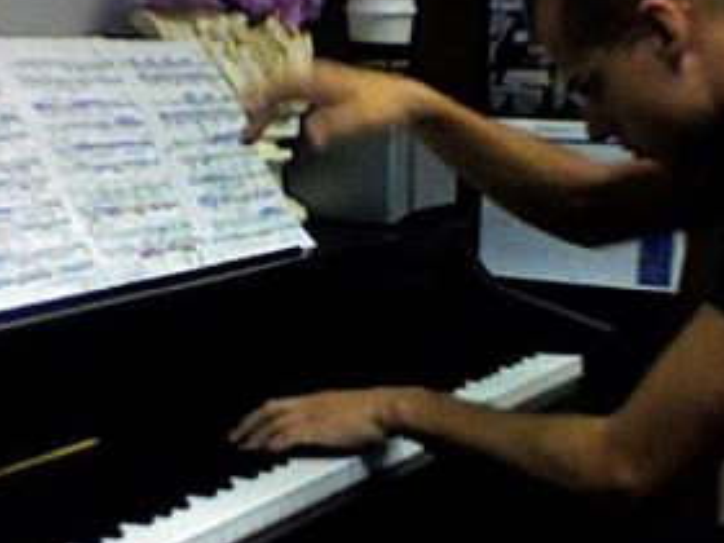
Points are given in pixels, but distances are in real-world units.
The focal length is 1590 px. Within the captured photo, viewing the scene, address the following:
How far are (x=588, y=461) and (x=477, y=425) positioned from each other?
125 millimetres

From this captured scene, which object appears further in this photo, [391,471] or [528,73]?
[528,73]

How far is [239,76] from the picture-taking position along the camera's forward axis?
176 centimetres

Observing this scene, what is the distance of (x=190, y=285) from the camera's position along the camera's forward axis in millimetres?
1472

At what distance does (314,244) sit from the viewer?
5.63 feet

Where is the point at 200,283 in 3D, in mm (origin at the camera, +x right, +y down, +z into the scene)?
(-151, 11, 1486)

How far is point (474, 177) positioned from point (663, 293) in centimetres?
40

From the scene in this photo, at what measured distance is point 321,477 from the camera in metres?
1.45

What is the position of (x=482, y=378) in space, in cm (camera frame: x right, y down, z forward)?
(14, 12, 185)

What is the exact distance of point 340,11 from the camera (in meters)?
2.24

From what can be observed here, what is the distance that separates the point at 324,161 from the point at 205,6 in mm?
286

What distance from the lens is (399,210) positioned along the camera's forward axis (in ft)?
6.34

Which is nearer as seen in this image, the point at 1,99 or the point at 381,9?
the point at 1,99

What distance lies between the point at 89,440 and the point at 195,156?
1.10ft

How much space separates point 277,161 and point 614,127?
47 centimetres

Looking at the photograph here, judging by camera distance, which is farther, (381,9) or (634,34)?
(381,9)

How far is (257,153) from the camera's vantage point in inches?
67.2

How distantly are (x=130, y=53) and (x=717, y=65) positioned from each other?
59cm

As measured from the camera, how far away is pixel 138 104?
157cm

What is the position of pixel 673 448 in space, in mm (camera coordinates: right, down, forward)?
(262, 149, 1335)

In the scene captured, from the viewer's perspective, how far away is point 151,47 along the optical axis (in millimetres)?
1637
